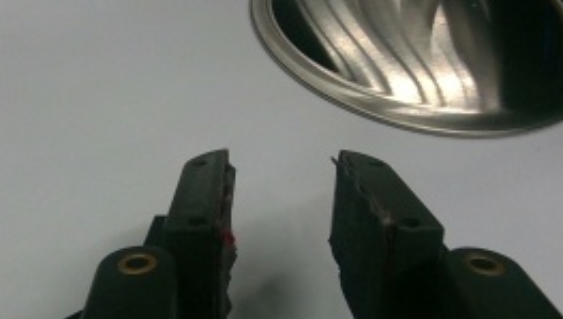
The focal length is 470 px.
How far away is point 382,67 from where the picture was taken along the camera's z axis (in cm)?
17.6

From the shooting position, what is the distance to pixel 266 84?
6.81 inches

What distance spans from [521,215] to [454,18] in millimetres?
90

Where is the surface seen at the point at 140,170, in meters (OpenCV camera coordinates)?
(-0.044, 0.003, 0.141)

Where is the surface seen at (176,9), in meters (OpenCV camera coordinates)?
(-0.046, -0.065, 0.199)

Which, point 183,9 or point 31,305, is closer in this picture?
point 31,305

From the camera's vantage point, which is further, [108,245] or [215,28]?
[215,28]

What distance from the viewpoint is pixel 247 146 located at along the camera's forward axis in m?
0.152

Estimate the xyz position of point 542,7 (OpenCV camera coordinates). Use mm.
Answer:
(108, -63, 205)

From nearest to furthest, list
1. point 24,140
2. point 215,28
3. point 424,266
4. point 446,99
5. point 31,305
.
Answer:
point 424,266
point 31,305
point 24,140
point 446,99
point 215,28

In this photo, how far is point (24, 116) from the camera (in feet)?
0.497

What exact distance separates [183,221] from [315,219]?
0.069 m

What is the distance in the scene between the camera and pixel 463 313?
62 millimetres

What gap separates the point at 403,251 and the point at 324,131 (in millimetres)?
91

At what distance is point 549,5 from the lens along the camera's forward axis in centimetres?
20.6

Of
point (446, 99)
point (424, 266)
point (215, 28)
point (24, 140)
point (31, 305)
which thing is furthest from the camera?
point (215, 28)

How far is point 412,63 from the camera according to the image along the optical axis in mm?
178

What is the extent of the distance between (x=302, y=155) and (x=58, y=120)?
0.083 metres

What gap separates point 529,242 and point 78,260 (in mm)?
127

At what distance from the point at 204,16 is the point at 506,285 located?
0.166 metres

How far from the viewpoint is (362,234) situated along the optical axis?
0.271 ft

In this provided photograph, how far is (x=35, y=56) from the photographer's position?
6.76 inches

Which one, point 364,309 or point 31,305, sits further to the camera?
point 31,305
